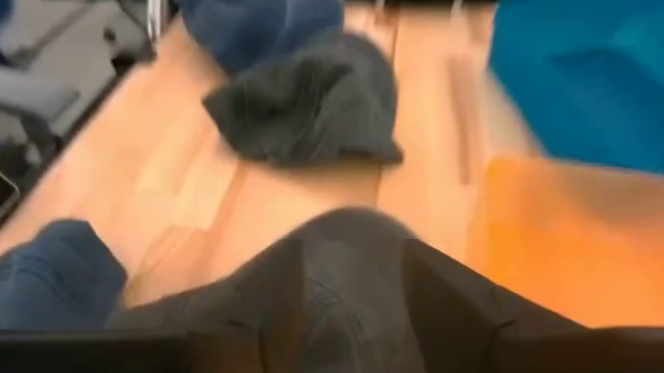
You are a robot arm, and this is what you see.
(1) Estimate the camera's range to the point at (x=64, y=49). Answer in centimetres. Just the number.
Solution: 168.5
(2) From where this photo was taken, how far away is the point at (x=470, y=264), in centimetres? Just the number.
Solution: 27.8
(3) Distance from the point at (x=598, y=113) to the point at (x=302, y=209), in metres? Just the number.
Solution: 0.317
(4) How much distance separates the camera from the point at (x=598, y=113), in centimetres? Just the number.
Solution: 37.6
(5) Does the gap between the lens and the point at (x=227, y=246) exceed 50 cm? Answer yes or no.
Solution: No
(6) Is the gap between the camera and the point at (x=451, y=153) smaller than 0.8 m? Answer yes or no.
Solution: Yes
